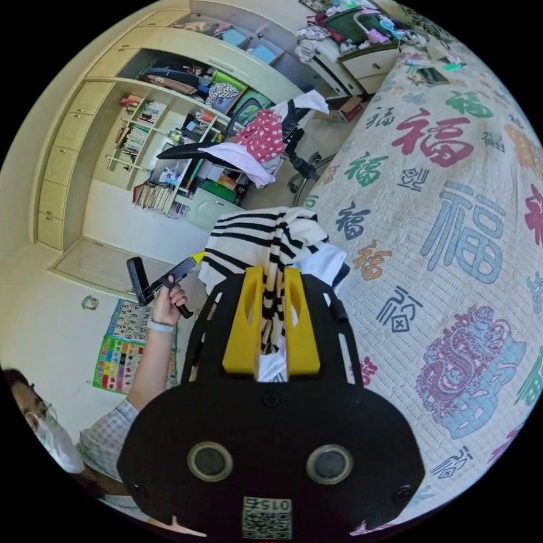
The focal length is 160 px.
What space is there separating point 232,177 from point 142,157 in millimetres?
1353

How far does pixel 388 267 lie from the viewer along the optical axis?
229mm

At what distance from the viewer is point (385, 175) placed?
262mm

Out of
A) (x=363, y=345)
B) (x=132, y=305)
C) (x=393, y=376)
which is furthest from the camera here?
(x=132, y=305)

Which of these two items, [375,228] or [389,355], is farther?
[375,228]

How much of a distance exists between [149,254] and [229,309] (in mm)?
3016

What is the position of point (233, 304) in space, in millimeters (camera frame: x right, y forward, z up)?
(-21, 86, -18)

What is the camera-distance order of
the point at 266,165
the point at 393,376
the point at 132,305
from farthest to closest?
the point at 132,305 > the point at 266,165 > the point at 393,376

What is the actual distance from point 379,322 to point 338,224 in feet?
0.711

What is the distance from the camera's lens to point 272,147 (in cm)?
64.6

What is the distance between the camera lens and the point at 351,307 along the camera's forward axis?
0.863ft

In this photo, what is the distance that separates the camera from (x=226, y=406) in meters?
0.041

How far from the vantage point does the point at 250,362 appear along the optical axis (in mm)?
61

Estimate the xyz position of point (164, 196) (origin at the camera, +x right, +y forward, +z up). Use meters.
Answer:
(-1.235, 1.555, 0.871)

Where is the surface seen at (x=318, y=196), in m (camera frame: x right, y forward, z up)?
(0.127, 0.405, 0.201)

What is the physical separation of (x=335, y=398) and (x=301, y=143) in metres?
2.127

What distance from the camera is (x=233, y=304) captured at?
0.087m

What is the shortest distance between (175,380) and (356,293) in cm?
147.3

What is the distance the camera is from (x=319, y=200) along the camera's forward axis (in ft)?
1.314

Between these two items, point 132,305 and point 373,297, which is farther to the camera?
point 132,305

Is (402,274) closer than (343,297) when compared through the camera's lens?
Yes

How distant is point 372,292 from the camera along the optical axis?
0.242 metres

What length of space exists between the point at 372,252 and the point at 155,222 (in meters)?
2.755
